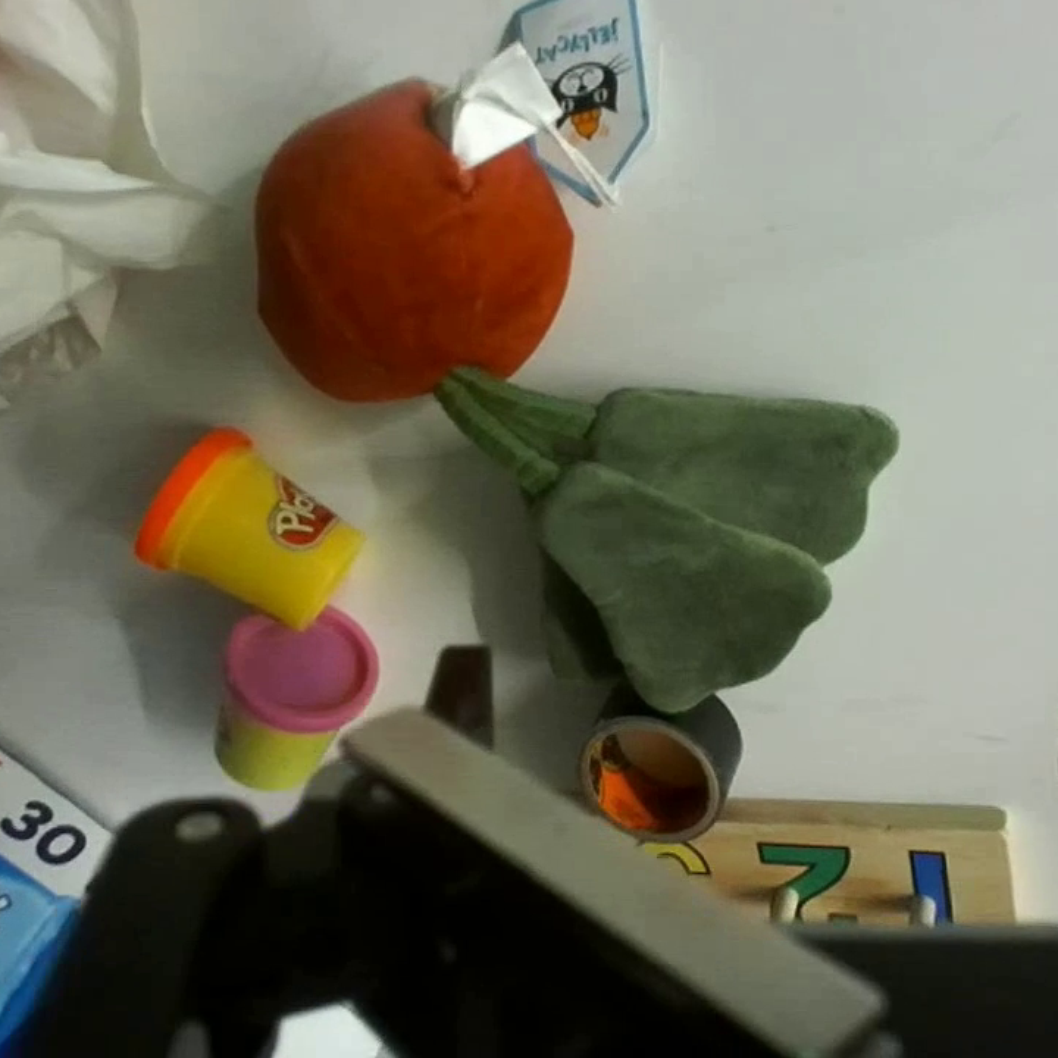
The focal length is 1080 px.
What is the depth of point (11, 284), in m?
0.26
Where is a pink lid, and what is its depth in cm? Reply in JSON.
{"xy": [303, 691], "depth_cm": 35.0}
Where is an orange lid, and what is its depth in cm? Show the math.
Pixel: (190, 494)
Opposite edges: (139, 557), (232, 429)
Apparent size = √((232 − 139)² + (557 − 429)²) = 158 px
Real size ≈ 4.8 cm
Depth = focal length × real size ÷ apparent size = 1080 × 4.8 ÷ 158 = 32.8 cm
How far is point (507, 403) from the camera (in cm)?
27.4
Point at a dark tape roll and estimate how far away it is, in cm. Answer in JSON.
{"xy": [663, 772], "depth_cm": 35.2}
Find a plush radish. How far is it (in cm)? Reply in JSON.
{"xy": [413, 250], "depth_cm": 24.0}
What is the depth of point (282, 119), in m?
0.31
